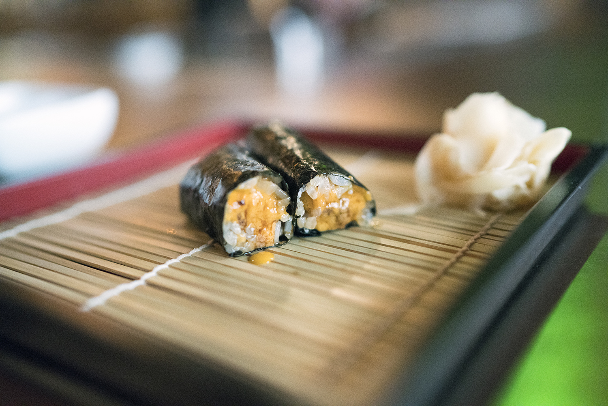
Could you tell me how far apart the white string on mat at column 136, row 282 and the brown string on mat at column 398, row 310 really are? 8.5 cm
Could you tell me how far apart the sea urchin roe at column 256, row 215 and the nori seaweed wrapper at column 295, row 160 really are? 3.1 cm
Could you tell me how far apart the spot at column 50, row 334 and the spot at column 332, row 205 really are? 10.6 cm
Could you tell me how far apart the spot at column 231, row 219 and the sushi roll at column 312, row 181 really are? 3.3 cm
How far from the camera would you say the brown string on mat at column 398, row 310 is? 16.7 cm
What's the camera depth reading for the white string on mat at column 136, row 282? 18.7 cm
How far away from the viewer does the nori seaweed wrapper at column 295, row 160 sit? 22.4 cm
